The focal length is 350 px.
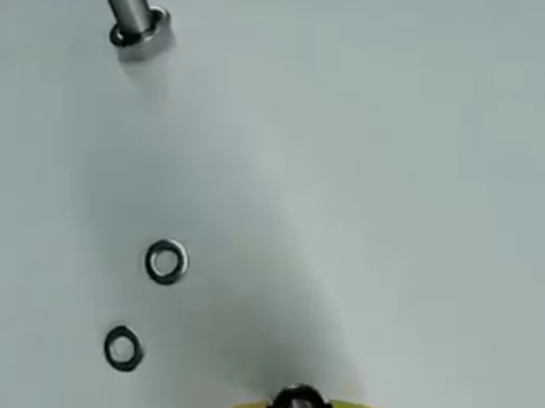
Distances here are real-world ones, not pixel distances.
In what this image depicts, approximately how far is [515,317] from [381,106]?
4.72 inches

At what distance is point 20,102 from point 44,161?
64mm

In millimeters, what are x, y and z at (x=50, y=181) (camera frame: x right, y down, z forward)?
(-116, -15, 158)

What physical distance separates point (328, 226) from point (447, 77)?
11.6 centimetres

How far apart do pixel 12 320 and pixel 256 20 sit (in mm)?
211

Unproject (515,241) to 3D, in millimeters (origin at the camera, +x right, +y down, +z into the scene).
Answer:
(116, 14, 138)

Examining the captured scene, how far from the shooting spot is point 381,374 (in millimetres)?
122

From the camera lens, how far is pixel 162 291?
13.7 centimetres

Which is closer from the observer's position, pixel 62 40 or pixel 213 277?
pixel 213 277

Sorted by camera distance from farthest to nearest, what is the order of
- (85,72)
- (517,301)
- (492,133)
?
(85,72) > (492,133) > (517,301)

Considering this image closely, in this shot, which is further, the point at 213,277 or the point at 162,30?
the point at 162,30

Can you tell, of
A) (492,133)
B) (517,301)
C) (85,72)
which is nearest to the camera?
(517,301)

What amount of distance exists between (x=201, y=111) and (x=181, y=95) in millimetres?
17

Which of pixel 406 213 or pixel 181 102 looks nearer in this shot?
pixel 406 213

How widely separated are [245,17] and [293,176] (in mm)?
112

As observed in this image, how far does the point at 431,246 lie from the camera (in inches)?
5.48

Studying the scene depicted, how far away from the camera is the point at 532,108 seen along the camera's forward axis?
6.57 inches

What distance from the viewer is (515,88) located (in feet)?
0.56

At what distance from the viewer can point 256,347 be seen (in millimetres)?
127

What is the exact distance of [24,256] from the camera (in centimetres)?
14.5

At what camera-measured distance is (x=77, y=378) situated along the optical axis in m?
0.12

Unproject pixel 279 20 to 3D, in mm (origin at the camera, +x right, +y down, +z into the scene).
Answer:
(4, -110, 189)

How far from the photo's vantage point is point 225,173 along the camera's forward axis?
154 millimetres
